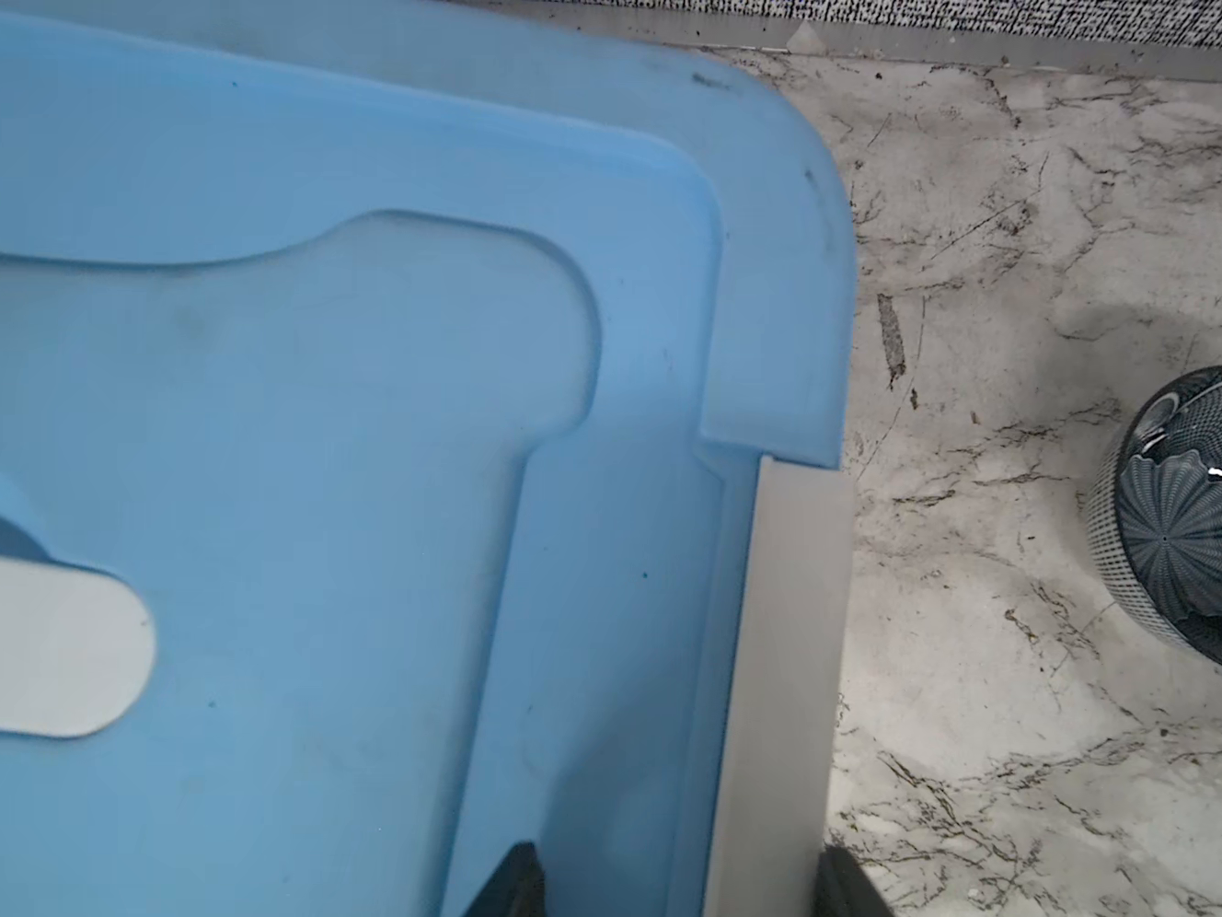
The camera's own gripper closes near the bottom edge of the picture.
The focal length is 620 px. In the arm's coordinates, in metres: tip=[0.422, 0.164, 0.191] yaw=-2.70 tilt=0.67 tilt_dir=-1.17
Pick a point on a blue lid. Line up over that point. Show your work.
Blue lid: pixel (371, 362)
Going straight down, the gripper lands at: (672, 883)
Error right in the image ~ -0.052 m
Error up in the image ~ 0.080 m
Image right, in the arm's axes = (cos(yaw), sin(yaw)) = (cos(-2.70), sin(-2.70)) = (-0.904, -0.427)
Image up, in the arm's axes = (-sin(yaw), cos(yaw)) = (0.427, -0.904)
Move = error right * image right + error up * image up = -0.052 * (-0.904, -0.427) + 0.080 * (0.427, -0.904) = (0.081, -0.050) m
Goal = tip + move = (0.422, 0.164) + (0.081, -0.050) = (0.503, 0.114) m
Length of the move = sqrt(0.081**2 + (-0.050)**2) = 0.095 m
Lined up before the move (within 0.02 m)? 0.095 >= 0.02, so no
